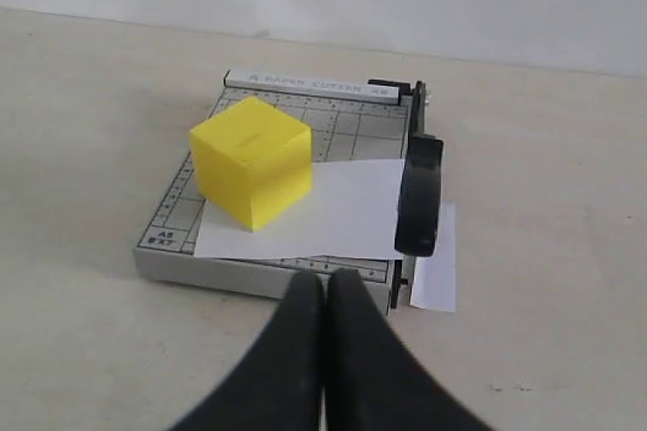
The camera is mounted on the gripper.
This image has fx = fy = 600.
**Question:** To place the yellow cube at x=253, y=161 at the paper at x=357, y=205, which direction across the image would it travel, left or right? Answer in JSON.
**Answer:** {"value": "right"}

**Question:** At a 17 centimeters opening, is the yellow cube at x=253, y=161 too wide for the gripper fingers? Answer in JSON.
**Answer:** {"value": false}

